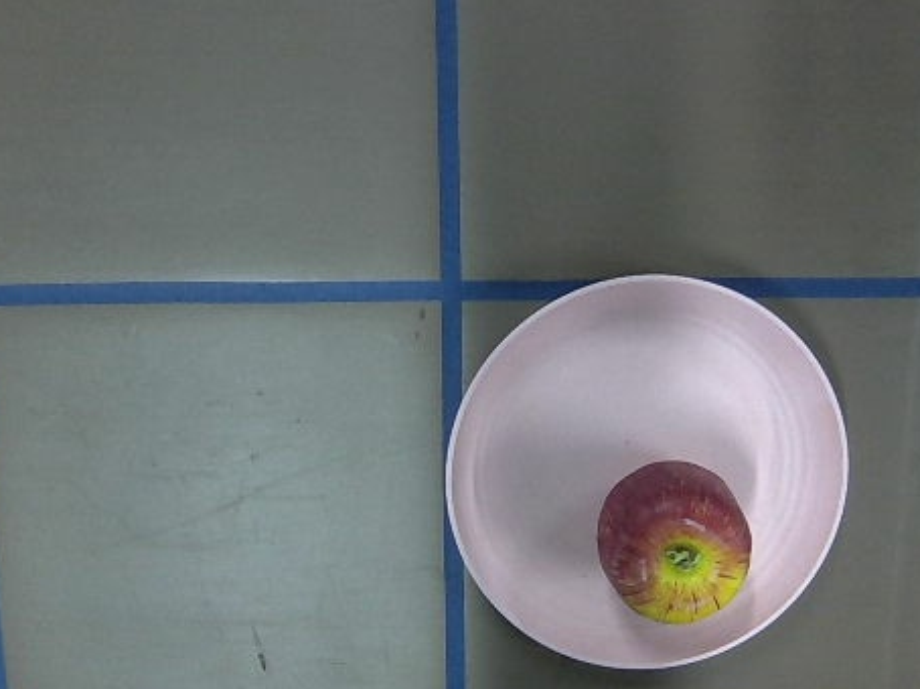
the apple span across - 0.069 m.
the pink plate span across - 0.199 m.
